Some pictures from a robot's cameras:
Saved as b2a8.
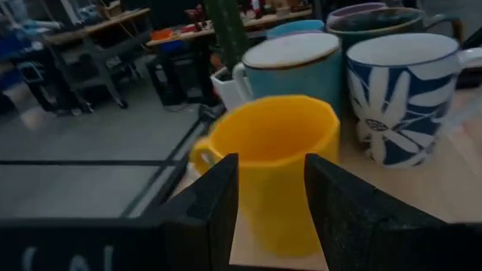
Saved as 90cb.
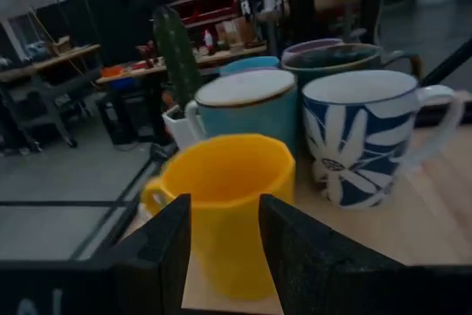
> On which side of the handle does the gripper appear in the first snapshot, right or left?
Left
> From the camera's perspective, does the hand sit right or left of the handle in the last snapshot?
Left
